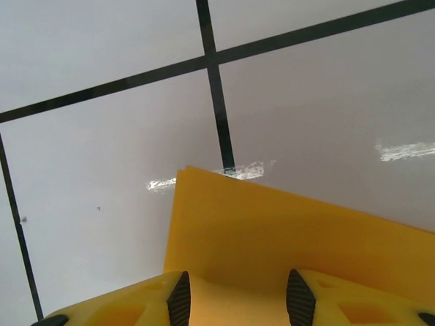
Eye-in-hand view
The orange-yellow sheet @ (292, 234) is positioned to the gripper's right.
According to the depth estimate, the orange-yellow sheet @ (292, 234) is 4 in from the camera.
